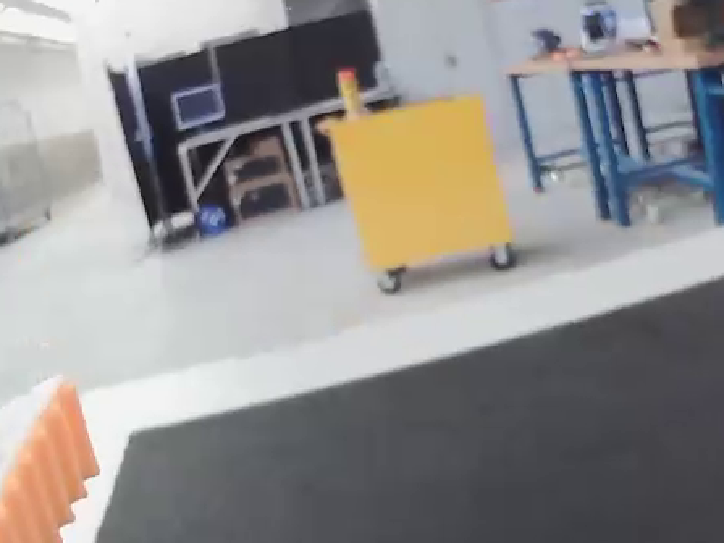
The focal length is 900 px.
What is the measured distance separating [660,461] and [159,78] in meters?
7.253

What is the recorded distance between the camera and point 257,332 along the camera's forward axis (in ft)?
13.683

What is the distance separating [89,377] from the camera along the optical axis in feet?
13.232

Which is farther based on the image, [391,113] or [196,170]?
[196,170]

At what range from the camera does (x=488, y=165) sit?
411.0cm

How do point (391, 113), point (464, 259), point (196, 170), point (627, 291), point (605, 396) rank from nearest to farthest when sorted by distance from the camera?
point (605, 396) → point (627, 291) → point (391, 113) → point (464, 259) → point (196, 170)

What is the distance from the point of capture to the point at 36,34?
351.23 inches

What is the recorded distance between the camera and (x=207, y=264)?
6073 mm

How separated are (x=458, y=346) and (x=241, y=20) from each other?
7406mm

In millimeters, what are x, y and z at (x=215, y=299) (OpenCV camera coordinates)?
(-830, 160, 4990)

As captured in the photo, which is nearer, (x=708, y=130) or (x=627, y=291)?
(x=627, y=291)

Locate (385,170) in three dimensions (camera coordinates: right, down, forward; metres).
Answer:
(0.108, -0.470, 4.153)

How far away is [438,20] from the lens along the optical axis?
7.207m

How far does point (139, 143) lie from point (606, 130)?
439.3 centimetres

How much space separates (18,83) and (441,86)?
4669mm

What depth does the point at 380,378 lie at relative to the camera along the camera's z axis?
90.0 cm

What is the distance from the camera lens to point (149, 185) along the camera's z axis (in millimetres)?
7497

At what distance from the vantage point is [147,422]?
94.6 cm

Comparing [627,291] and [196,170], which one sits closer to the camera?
[627,291]

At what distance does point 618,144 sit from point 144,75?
4252mm

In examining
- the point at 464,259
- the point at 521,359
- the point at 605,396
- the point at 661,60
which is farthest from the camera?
the point at 464,259

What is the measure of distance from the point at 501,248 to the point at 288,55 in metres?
3.657

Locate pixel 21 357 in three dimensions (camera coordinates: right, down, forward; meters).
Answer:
(-1.948, 0.492, 4.682)
